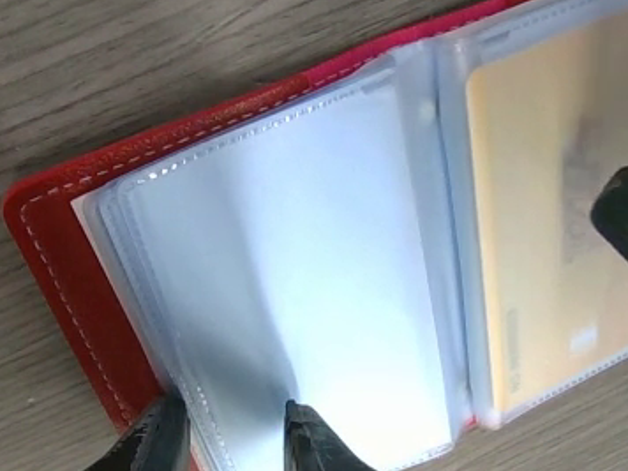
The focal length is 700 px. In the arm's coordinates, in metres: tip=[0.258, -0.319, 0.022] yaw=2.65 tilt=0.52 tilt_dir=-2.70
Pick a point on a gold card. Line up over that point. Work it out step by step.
Gold card: at (586, 104)
Spot straight below the gripper: (233, 414)
Gap right in the picture ≈ 0.074 m
Gap up in the picture ≈ 0.062 m
Picture right, in the arm's axes = (cos(yaw), sin(yaw)) = (cos(2.65), sin(2.65)) = (-0.882, 0.472)
Picture up, in the arm's axes = (-sin(yaw), cos(yaw)) = (-0.472, -0.882)
Move = gap right × picture right + gap up × picture up = 0.074 × (-0.882, 0.472) + 0.062 × (-0.472, -0.882) = (-0.095, -0.020) m
New position = tip + move = (0.258, -0.319) + (-0.095, -0.020) = (0.163, -0.339) m
Distance to move = √((-0.095)² + (-0.020)²) = 0.097 m
Lined up to begin with (within 0.02 m)? 0.097 ≥ 0.02, so no
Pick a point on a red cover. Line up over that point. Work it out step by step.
Red cover: at (41, 219)
Spot straight below the gripper: (233, 414)
Gap right in the picture ≈ -0.035 m
Gap up in the picture ≈ 0.046 m
Picture right, in the arm's axes = (cos(yaw), sin(yaw)) = (cos(2.65), sin(2.65)) = (-0.882, 0.472)
Picture up, in the arm's axes = (-sin(yaw), cos(yaw)) = (-0.472, -0.882)
Move = gap right × picture right + gap up × picture up = -0.035 × (-0.882, 0.472) + 0.046 × (-0.472, -0.882) = (0.009, -0.057) m
New position = tip + move = (0.258, -0.319) + (0.009, -0.057) = (0.267, -0.376) m
Distance to move = √(0.009² + (-0.057)²) = 0.058 m
Lined up to begin with (within 0.02 m)? 0.058 ≥ 0.02, so no
